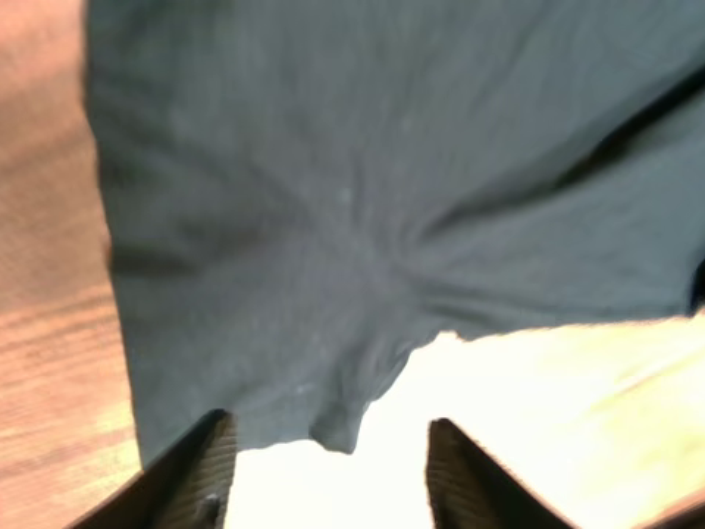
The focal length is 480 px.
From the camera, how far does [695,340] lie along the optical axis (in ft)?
1.087

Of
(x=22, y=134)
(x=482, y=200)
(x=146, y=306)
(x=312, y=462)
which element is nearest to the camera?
(x=22, y=134)

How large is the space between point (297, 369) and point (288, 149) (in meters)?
0.109

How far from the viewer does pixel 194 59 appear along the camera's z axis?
0.166 metres

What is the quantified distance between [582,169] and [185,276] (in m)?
0.195

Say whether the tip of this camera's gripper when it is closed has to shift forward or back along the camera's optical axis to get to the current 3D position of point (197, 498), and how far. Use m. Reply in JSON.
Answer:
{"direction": "back", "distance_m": 0.025}

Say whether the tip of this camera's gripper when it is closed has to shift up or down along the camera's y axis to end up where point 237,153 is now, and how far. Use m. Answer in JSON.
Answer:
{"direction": "up", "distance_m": 0.077}

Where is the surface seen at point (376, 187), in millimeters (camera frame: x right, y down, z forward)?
(10, -34, 209)

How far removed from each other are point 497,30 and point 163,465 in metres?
0.198

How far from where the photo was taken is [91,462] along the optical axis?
0.223 metres

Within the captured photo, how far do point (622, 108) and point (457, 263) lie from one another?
0.351 feet

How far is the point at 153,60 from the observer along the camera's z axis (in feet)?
0.533

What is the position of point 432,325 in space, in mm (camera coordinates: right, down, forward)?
(42, 32, 252)

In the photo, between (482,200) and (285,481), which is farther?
(285,481)

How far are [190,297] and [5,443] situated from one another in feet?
0.351

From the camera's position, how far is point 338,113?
7.48 inches

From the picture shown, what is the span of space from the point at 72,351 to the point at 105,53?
0.121 m

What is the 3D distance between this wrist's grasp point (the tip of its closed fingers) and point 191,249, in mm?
124

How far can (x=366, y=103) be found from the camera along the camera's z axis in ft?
0.629

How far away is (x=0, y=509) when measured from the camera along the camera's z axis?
21.8 cm

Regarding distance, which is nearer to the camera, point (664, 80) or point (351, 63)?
point (351, 63)

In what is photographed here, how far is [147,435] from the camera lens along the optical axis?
22.6 cm

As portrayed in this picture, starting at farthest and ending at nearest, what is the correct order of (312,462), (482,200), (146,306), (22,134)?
(312,462)
(482,200)
(146,306)
(22,134)

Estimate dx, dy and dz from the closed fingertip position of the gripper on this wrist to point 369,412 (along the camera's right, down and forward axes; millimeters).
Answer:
(14, 48, 171)

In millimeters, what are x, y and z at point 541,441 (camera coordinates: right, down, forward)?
(128, 120, 326)

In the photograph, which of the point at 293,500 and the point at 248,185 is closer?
the point at 248,185

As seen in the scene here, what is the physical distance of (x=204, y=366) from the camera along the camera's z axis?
0.220 m
